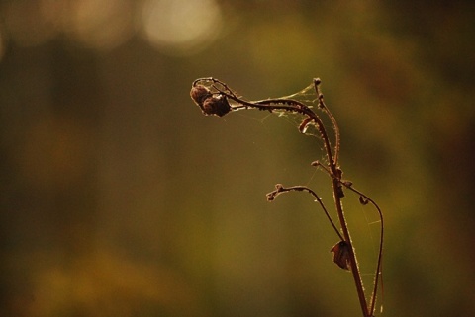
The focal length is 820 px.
The distance between the lens and the small side branch at (303, 189) is 305 mm.
The depth of the withered bud at (216, 106) is 293 mm.
Relative to the camera, the dried seed pod at (341, 255) sits at a depth of 297 mm.
Between the withered bud at (216, 106) and the small side branch at (303, 189), the distance is 45 mm.
